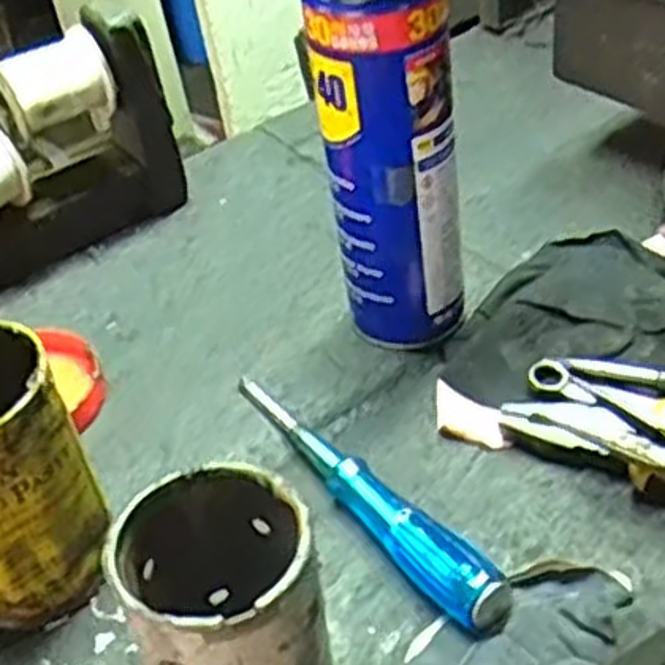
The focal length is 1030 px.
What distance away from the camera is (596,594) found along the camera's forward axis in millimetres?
410

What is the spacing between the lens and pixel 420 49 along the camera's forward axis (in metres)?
0.454

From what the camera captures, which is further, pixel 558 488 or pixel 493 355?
pixel 493 355

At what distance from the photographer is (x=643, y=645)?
1.274 ft

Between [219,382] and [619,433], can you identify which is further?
[219,382]

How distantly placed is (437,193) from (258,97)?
0.492 metres

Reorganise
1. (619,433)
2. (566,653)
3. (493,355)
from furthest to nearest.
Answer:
1. (493,355)
2. (619,433)
3. (566,653)

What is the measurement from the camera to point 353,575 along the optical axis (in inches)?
17.94

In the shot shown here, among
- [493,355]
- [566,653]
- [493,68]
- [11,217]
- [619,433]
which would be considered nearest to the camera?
[566,653]

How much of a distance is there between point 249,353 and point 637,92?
0.955 feet

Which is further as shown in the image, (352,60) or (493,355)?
(493,355)

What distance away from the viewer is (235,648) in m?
0.329

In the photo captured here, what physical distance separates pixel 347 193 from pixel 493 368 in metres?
0.119

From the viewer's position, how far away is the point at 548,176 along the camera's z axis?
70.9 cm

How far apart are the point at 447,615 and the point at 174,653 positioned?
0.444 feet

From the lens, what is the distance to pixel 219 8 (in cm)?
91.3

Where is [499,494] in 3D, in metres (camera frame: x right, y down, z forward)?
(0.078, 0.076, 0.476)

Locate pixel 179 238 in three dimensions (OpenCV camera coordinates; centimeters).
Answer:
(-9.9, -6.1, 68.2)

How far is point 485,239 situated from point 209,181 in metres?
0.209

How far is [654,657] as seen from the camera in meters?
0.386

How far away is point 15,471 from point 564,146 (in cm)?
48.2

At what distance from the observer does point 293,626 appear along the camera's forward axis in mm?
344

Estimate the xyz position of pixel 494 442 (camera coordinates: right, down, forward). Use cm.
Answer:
(8.0, 5.4, 49.8)
